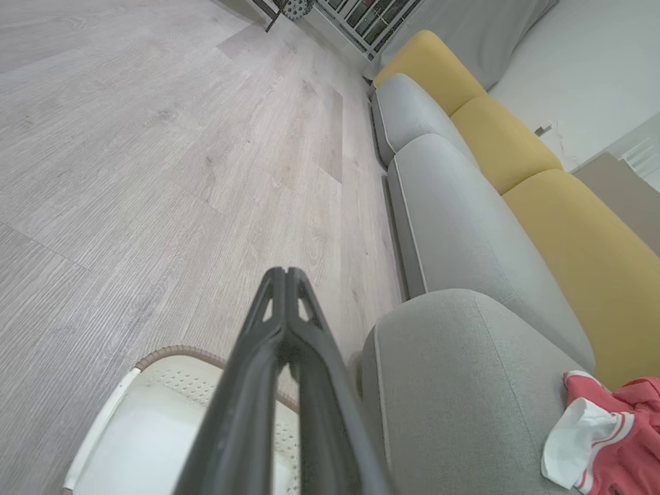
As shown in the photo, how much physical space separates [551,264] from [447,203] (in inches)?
24.02

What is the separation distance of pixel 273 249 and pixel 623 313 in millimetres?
1217

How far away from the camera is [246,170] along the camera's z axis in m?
0.985

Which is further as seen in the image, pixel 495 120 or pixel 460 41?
pixel 460 41

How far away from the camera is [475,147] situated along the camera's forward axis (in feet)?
7.663

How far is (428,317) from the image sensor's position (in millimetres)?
685

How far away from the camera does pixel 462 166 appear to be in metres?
1.507

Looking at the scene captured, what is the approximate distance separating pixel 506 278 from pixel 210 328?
793 mm

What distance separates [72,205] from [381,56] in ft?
11.246

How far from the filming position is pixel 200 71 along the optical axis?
3.742ft

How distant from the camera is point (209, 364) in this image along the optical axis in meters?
0.421

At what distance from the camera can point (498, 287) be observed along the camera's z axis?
3.158ft

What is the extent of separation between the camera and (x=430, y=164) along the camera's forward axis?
1532 mm

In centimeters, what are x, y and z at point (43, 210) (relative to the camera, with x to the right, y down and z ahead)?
(-47.4, -6.2, 50.2)

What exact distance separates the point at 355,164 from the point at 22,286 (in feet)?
4.778

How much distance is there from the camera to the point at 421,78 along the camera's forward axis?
2.706 metres

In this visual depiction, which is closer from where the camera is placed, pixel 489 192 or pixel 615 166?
pixel 489 192

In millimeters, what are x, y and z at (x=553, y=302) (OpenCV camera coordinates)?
(682, 167, 1100)

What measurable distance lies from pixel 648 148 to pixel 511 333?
2.132 meters

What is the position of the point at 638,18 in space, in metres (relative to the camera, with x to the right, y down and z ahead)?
(2.124, -1.570, 2.330)

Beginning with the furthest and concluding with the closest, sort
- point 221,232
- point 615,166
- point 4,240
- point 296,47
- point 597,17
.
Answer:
point 597,17
point 296,47
point 615,166
point 221,232
point 4,240

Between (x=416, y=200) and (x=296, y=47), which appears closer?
(x=416, y=200)

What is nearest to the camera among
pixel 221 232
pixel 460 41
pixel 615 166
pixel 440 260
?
pixel 221 232
